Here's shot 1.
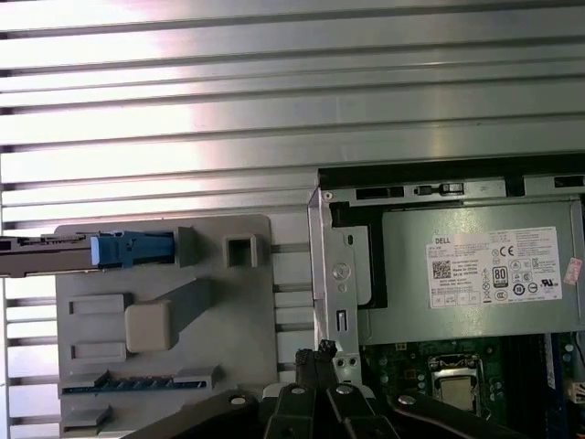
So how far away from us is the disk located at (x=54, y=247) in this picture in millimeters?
213 millimetres
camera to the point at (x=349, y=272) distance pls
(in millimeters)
195 millimetres
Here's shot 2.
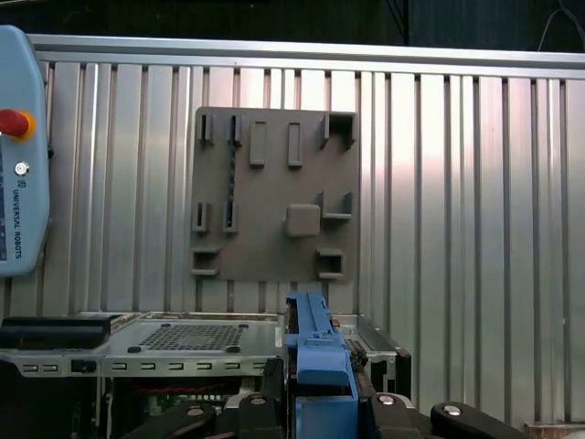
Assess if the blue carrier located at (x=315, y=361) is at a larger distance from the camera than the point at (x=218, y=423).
yes
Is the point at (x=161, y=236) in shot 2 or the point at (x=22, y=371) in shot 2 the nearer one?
the point at (x=22, y=371) in shot 2
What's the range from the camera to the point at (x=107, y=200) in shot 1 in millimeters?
368 millimetres
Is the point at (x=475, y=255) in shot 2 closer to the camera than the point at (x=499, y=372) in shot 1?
no
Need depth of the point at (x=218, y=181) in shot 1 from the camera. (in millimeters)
368 millimetres
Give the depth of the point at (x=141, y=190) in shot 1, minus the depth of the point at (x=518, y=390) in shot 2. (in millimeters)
-93 millimetres
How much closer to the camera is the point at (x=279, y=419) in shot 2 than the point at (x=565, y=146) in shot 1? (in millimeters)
266 millimetres
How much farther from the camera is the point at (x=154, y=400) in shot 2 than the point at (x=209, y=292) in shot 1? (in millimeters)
72 millimetres
